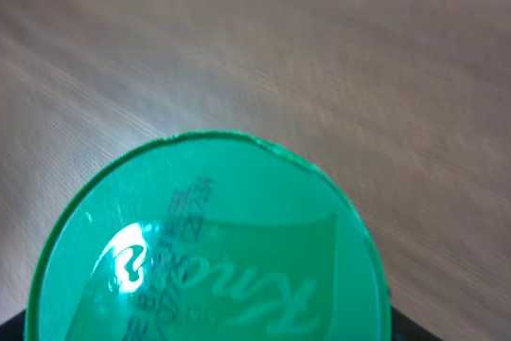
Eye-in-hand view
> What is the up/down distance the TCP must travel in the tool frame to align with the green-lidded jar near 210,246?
up by 3.1cm
